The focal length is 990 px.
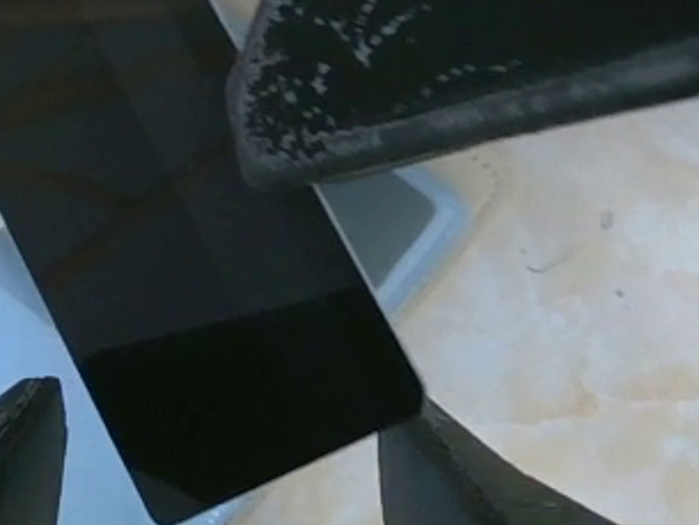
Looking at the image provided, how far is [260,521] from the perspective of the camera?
0.225m

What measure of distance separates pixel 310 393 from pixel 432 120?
0.046 meters

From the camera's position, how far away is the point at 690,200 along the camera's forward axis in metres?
0.221

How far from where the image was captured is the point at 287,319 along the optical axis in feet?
0.392

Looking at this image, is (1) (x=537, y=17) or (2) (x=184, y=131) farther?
(2) (x=184, y=131)

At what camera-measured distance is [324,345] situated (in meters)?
0.118

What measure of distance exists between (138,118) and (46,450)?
0.157 ft

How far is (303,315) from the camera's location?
0.389ft

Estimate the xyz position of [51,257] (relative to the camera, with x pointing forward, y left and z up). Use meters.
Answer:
(0.135, 0.042, 0.001)

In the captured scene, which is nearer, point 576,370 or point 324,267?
point 324,267

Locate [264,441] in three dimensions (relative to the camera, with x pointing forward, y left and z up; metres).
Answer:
(0.121, 0.011, -0.022)

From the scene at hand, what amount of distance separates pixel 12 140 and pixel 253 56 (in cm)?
5.5

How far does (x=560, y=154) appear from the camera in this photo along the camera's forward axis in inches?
8.70

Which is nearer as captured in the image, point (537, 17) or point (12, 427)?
point (537, 17)

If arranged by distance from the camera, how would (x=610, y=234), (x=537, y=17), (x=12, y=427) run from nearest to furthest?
(x=537, y=17) → (x=12, y=427) → (x=610, y=234)

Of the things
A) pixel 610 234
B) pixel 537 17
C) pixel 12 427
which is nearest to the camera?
pixel 537 17

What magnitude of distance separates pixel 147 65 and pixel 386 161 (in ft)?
0.161

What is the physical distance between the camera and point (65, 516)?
0.710ft

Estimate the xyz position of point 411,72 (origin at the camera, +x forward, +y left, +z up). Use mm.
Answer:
(84, -5, 16)

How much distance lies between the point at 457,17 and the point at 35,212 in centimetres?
7.8

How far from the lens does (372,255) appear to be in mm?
215

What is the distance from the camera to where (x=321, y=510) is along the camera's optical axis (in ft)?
0.737

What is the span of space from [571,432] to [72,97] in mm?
139
